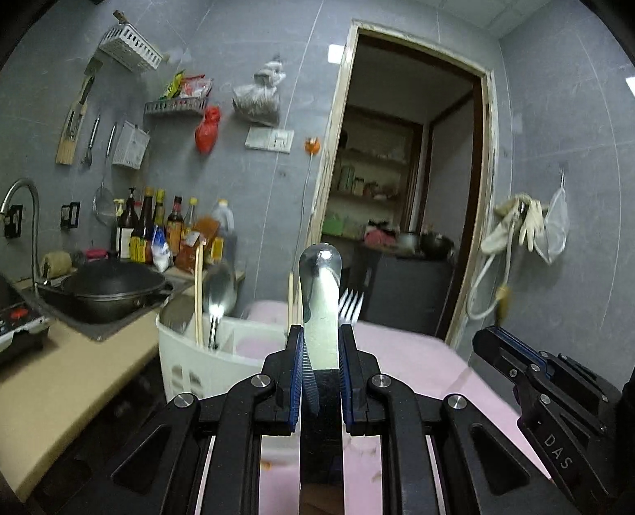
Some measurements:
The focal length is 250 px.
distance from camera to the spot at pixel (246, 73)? 0.80 m
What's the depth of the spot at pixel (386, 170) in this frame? 2.19 m
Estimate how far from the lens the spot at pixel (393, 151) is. 2.14 m
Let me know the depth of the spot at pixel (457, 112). 1.42 m
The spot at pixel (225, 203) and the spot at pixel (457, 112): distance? 1.72 m
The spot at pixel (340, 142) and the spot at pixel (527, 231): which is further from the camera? the spot at pixel (340, 142)
